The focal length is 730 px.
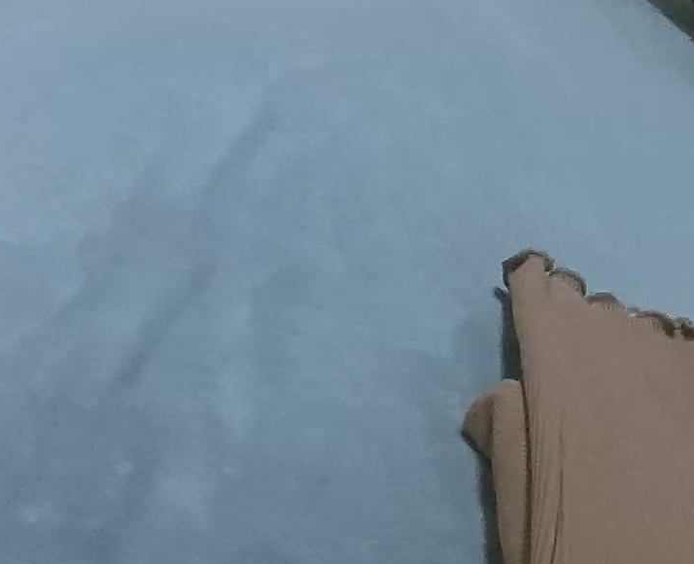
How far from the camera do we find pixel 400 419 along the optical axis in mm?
221

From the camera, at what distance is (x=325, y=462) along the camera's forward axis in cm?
20.2

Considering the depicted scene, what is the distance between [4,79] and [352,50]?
0.687 ft

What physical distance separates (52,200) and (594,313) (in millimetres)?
209

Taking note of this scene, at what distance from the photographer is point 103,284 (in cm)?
23.4

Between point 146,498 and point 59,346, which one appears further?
point 59,346

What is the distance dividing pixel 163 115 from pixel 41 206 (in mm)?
88

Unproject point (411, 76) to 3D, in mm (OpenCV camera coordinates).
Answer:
(39, -126, 428)

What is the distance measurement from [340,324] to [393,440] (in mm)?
49

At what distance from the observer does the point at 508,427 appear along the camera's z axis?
0.674ft

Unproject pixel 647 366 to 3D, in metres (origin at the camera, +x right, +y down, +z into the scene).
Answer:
(0.110, 0.028, 0.246)

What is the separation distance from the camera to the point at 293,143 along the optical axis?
1.085 feet

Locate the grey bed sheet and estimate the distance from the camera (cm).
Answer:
(70,229), 25.2 cm

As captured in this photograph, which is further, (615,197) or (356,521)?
(615,197)

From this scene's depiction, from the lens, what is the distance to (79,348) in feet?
0.694

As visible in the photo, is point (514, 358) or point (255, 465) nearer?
point (255, 465)

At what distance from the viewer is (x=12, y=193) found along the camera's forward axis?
261mm

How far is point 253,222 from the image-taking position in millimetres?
278
